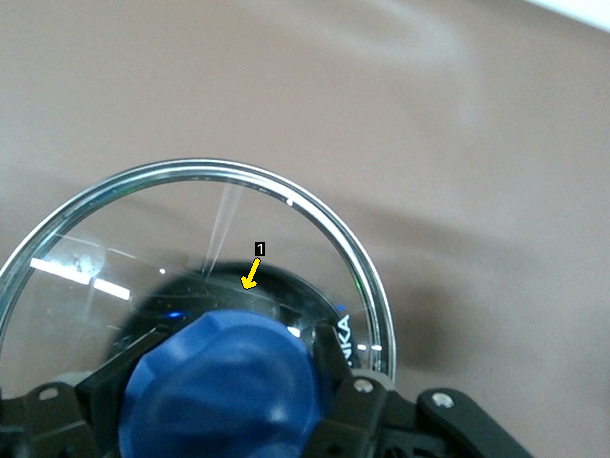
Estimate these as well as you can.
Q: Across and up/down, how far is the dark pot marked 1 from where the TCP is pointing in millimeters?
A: 0 to the right / 12 up
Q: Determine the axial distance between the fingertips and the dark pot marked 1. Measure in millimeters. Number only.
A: 59
